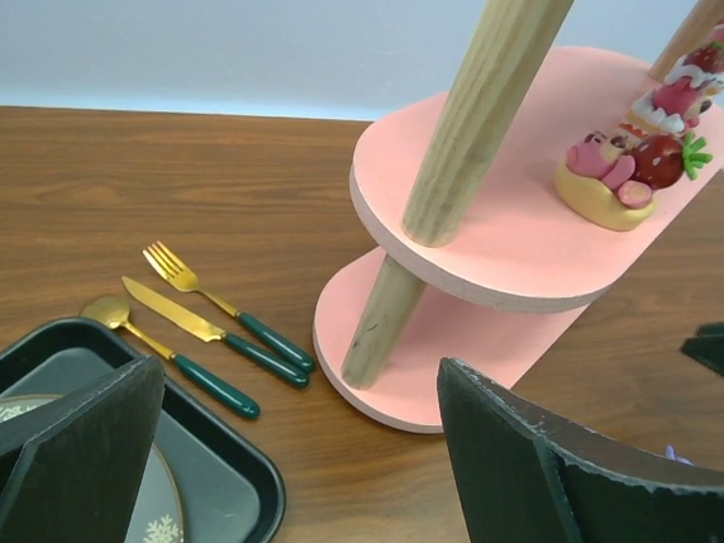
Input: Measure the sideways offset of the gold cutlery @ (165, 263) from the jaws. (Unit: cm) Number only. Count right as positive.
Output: -14.2
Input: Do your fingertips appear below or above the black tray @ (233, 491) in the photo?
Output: above
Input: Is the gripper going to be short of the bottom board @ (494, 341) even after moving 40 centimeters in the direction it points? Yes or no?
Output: no
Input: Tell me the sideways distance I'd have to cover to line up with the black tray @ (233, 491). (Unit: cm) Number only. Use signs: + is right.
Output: -5.8
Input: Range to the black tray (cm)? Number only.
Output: 34.8
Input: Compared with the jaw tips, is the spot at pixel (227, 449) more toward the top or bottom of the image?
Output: bottom
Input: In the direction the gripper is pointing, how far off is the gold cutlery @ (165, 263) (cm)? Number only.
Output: 24.5
